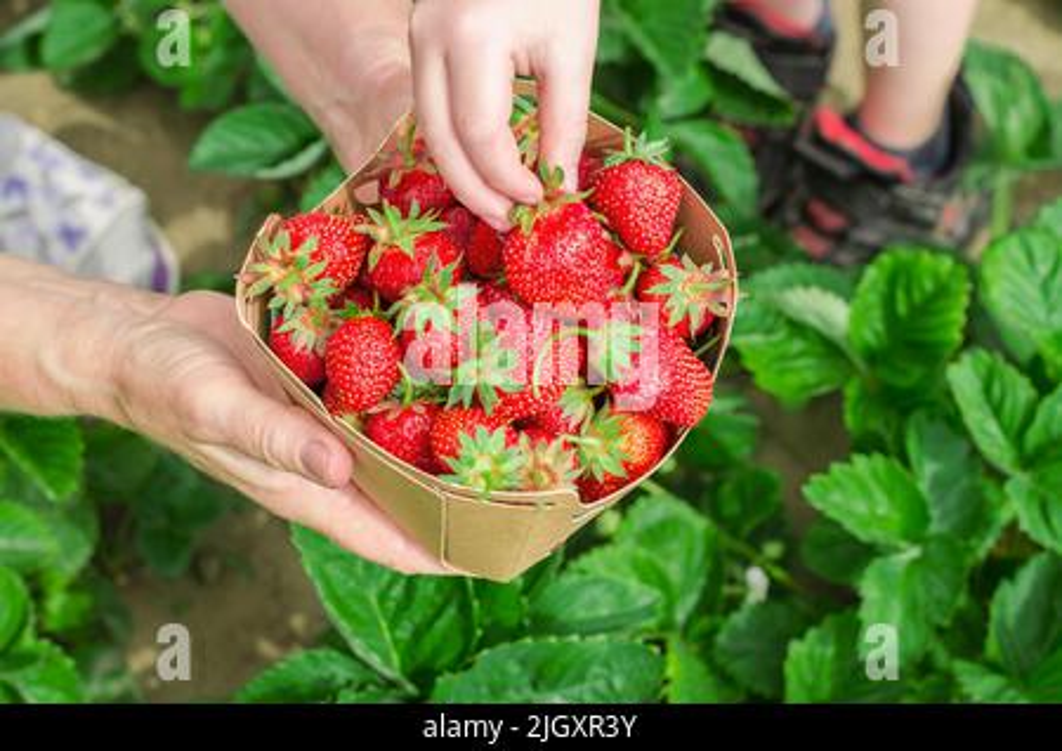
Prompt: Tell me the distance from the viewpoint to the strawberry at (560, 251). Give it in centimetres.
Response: 69.6 centimetres

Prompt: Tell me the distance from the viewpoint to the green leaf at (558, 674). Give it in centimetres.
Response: 86.6 centimetres

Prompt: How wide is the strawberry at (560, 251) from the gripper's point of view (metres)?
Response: 0.036 metres

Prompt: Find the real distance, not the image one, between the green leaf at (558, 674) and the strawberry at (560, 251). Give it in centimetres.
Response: 23.7 centimetres

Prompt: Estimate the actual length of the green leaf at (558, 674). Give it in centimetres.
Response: 9.4 centimetres

